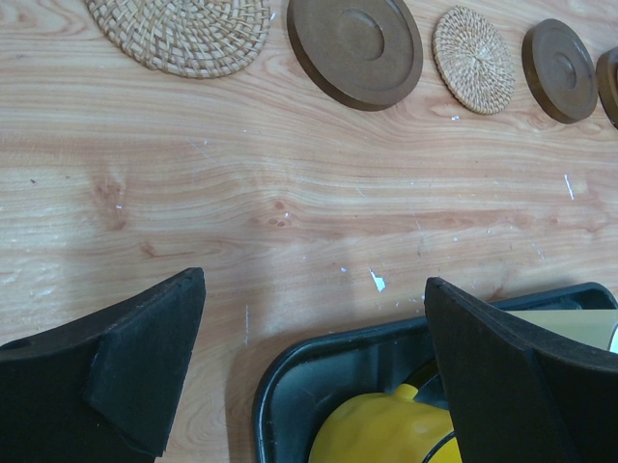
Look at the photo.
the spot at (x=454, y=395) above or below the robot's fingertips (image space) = below
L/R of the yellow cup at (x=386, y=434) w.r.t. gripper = right
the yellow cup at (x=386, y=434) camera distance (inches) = 6.9
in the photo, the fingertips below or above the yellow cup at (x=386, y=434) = above
